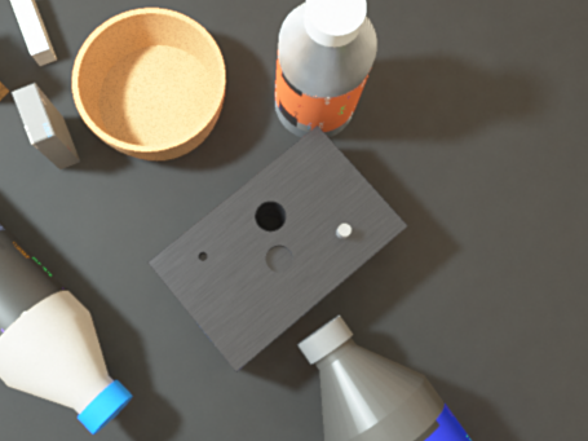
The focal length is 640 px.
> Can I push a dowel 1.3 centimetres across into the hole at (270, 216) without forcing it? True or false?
true
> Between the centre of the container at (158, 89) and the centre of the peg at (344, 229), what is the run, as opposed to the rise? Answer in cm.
15.6 centimetres
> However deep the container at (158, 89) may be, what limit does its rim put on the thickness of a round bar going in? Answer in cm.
9.0 centimetres
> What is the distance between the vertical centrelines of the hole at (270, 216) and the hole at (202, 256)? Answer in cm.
4.7 centimetres
